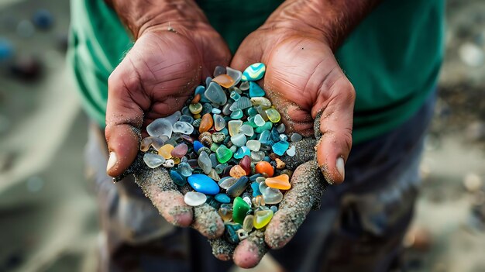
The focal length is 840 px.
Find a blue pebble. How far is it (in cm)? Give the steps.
Location: (203, 184)
Edge pixels: (188, 177), (218, 191)
Apparent size = √((218 − 188)² + (191 − 177)²) = 33 px
True size ≈ 2.6 cm
Distance = focal length × true size ÷ apparent size = 840 × 2.6 ÷ 33 = 66.2 cm
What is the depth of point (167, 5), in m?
0.74
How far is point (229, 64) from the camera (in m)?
0.74
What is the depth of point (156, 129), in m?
0.69
